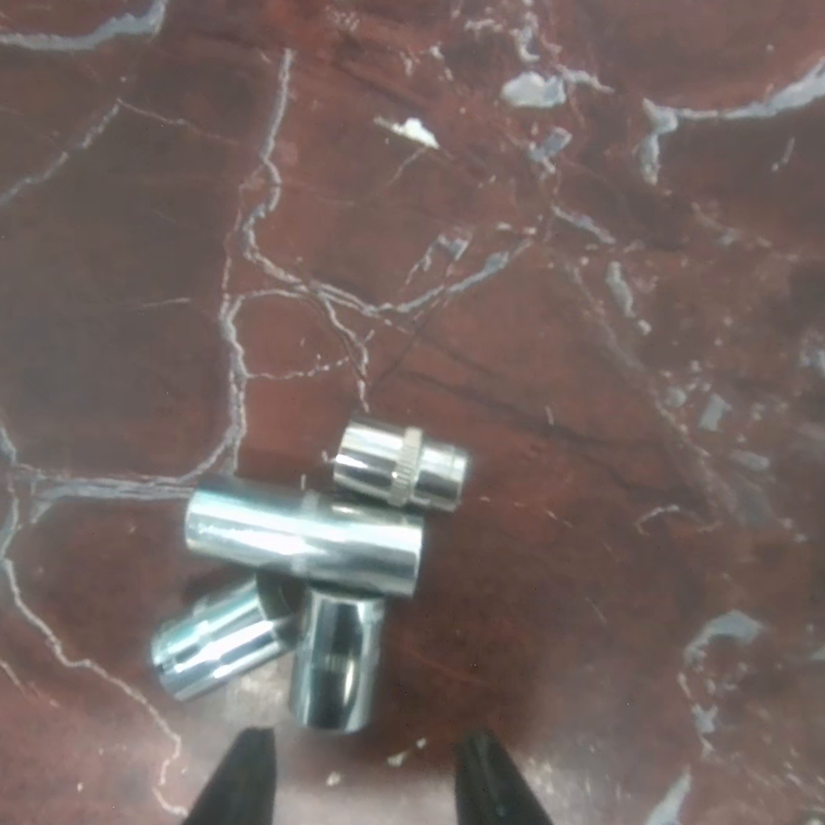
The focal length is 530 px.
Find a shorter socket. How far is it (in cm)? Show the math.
Position in the image: (336, 661)
Endpoints: (326, 730), (346, 590)
Apparent span = sqrt((346 - 326)**2 + (730 - 590)**2) = 141 px
Real span ~ 2.7 cm
Distance from the camera = focal length * real span / apparent span = 530 * 2.7 / 141 = 10.1 cm
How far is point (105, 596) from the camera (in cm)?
12.6
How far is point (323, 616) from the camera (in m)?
0.11
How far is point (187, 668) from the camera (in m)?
0.11
